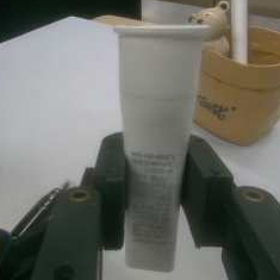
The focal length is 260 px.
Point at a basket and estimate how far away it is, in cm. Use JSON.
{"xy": [247, 89], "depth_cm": 19.0}
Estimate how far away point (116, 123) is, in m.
0.268
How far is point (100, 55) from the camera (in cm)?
39.7
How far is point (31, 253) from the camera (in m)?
0.064
